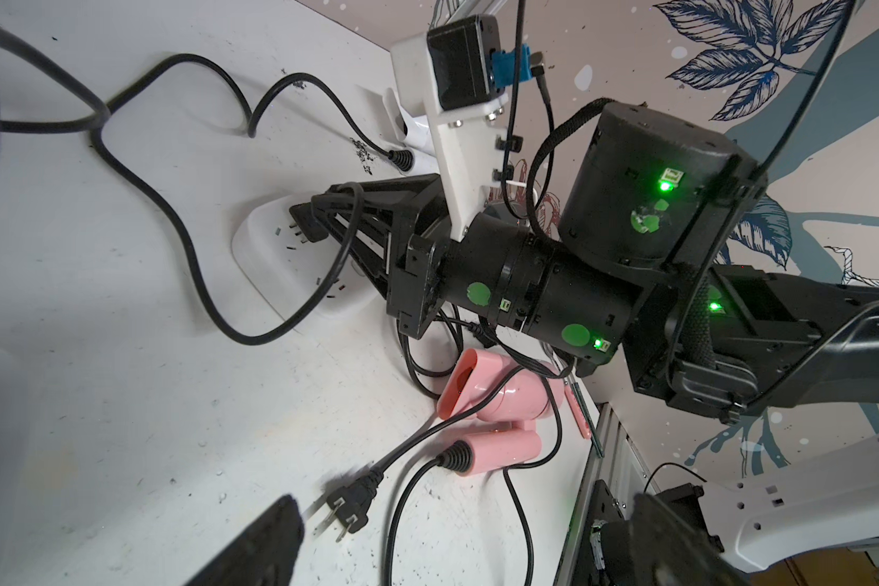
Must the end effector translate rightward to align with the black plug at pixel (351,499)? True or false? False
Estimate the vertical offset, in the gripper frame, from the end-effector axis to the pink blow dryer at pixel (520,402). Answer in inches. Go 5.9 inches down.
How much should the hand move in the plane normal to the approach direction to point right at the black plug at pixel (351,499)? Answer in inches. It's 2.8 inches left and 4.5 inches down in the gripper's frame.
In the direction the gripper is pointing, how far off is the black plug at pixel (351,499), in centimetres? About 8.7 centimetres.
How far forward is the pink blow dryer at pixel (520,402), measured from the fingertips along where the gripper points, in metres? Something like 0.214 metres.
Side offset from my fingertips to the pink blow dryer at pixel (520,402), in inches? Best guess: 2.2 inches right.
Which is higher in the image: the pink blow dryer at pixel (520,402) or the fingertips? In the image, the pink blow dryer at pixel (520,402) appears higher than the fingertips.
